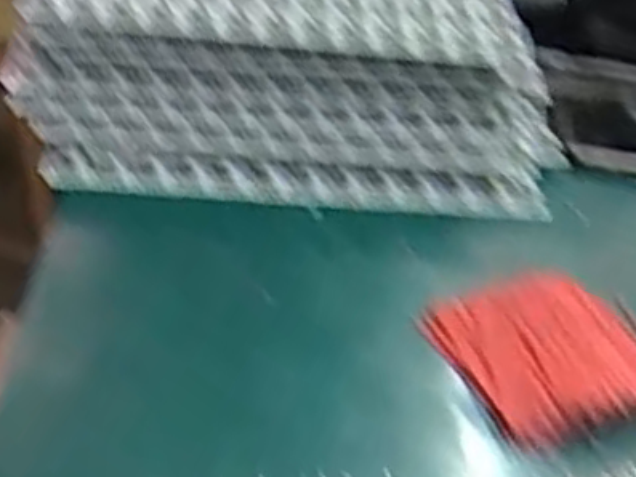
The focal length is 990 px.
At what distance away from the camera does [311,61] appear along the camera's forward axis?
58.0cm

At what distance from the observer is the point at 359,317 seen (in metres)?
0.497

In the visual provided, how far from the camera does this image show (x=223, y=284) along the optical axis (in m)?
0.503

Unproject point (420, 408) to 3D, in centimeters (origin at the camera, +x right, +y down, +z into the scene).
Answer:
(4.6, 7.7, 45.5)

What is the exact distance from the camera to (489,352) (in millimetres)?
483

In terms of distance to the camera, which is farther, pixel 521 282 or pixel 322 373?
pixel 521 282

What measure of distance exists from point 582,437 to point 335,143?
0.224m

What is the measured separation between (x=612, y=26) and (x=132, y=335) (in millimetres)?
434

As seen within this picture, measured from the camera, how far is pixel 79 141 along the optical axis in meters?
0.557

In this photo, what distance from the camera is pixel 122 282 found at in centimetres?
51.8

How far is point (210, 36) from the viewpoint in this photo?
563 millimetres

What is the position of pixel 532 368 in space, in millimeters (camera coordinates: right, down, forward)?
(99, 60, 470)

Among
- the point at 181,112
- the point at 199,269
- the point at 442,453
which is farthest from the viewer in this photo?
the point at 181,112

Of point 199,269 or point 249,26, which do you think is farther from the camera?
point 249,26

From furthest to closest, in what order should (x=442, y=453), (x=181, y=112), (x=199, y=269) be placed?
(x=181, y=112), (x=199, y=269), (x=442, y=453)

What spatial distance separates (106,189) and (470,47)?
0.231 m

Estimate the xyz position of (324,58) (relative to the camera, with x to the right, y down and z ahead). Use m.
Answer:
(0.004, -0.106, 0.579)

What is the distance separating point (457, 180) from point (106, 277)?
21.6 centimetres

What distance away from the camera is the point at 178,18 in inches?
22.42

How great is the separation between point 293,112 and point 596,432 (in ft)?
0.818

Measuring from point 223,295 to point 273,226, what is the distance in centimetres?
5.8

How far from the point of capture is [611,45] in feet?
2.360

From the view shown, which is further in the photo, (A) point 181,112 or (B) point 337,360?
(A) point 181,112
